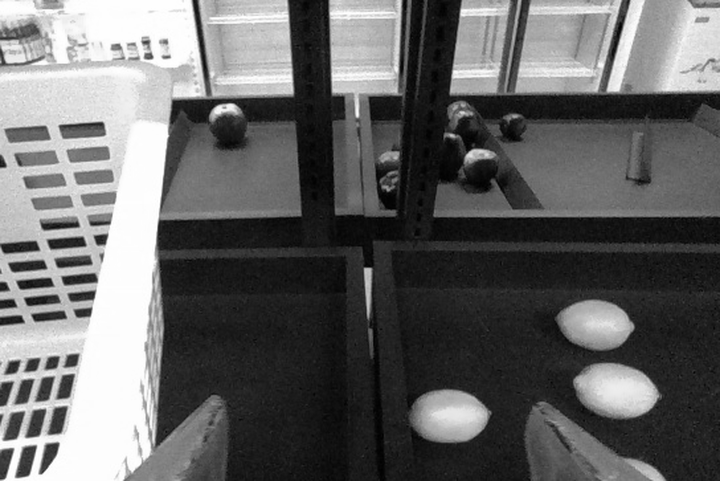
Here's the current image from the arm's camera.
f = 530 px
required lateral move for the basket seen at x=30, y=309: Left
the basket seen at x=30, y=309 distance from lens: 0.385 m
